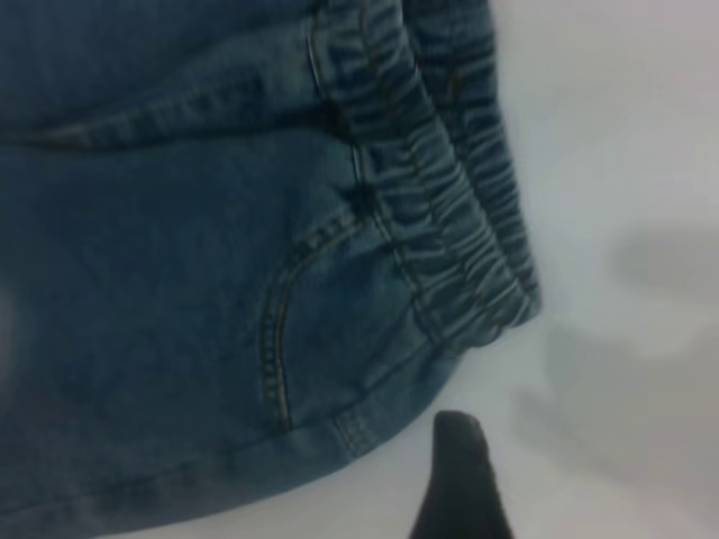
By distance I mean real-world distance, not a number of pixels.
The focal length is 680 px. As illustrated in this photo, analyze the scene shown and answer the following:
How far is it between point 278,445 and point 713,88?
0.238 metres

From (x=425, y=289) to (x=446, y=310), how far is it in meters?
0.013

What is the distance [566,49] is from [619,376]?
139 mm

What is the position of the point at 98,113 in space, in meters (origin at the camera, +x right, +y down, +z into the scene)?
(-0.117, -0.075, 0.316)

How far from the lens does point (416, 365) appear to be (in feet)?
0.970

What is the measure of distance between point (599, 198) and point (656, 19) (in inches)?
3.01

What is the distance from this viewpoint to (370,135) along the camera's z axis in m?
0.301

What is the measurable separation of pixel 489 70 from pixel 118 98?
0.550 feet

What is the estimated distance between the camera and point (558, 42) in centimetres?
29.3

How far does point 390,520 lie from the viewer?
0.307 m

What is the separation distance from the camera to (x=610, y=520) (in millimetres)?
282

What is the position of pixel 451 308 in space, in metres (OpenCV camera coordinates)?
(0.042, 0.014, 0.290)

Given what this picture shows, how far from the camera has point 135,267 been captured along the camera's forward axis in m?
0.319

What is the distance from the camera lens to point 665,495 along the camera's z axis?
10.83 inches

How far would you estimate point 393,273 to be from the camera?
297 mm

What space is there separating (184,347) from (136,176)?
0.270 ft

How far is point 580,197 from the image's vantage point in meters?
0.287

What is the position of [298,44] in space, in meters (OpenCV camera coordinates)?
(-0.025, -0.104, 0.308)
